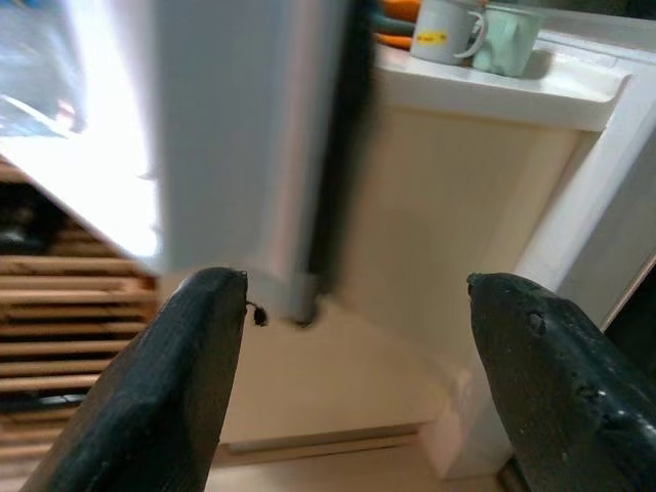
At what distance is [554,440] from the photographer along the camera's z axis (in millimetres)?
66

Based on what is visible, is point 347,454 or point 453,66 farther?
point 347,454

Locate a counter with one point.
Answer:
(513, 92)

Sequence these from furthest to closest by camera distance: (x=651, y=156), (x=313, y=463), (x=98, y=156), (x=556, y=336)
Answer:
1. (x=313, y=463)
2. (x=651, y=156)
3. (x=98, y=156)
4. (x=556, y=336)

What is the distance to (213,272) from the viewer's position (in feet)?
0.294

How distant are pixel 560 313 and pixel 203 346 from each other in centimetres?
6.1

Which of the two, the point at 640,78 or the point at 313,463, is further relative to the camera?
the point at 313,463

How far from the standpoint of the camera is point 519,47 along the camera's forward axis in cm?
57.8

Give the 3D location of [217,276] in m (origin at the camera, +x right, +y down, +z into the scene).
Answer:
(-0.023, 0.007, 0.086)

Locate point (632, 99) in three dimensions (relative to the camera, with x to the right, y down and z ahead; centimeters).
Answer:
(39.4, -18.2, 53.5)

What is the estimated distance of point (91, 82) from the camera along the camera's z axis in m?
0.345

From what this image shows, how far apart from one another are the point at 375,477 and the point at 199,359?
0.927 meters

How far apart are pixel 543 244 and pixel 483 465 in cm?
52.4

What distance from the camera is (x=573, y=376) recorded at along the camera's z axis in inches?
2.48

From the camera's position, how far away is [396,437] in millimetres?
905

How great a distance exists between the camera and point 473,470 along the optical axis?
872 mm

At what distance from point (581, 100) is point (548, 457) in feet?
1.798

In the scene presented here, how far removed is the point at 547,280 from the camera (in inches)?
25.10
